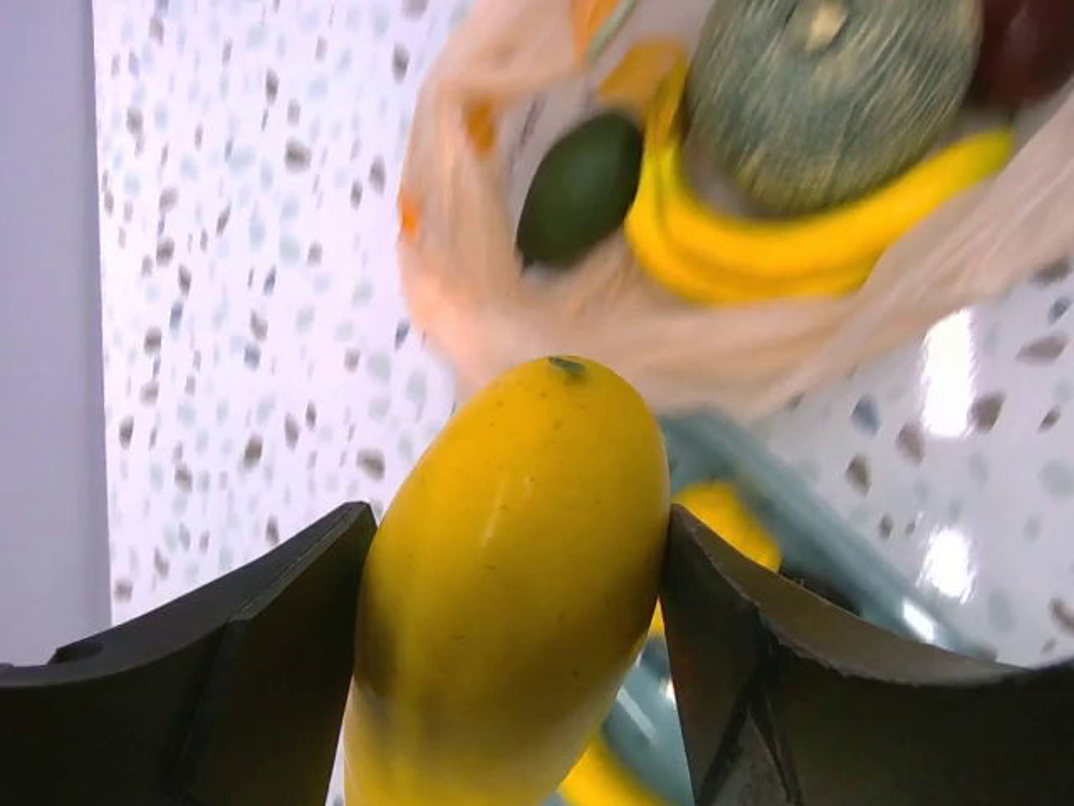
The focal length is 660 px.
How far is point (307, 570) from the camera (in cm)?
10.5
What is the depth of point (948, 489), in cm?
34.5
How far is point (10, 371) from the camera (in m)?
0.476
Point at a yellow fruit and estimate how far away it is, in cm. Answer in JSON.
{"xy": [512, 575], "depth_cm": 10.7}
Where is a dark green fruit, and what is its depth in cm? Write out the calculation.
Position in the image: (579, 197)
Endpoints: (552, 263), (615, 113)
Size in pixels = √((615 − 552)² + (263 − 113)²) = 163 px
Real size ≈ 8.6 cm
Distance from the camera = focal length × real size ÷ size in pixels = 660 × 8.6 ÷ 163 = 34.8 cm
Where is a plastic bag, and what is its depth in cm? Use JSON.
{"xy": [521, 68], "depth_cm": 29.6}
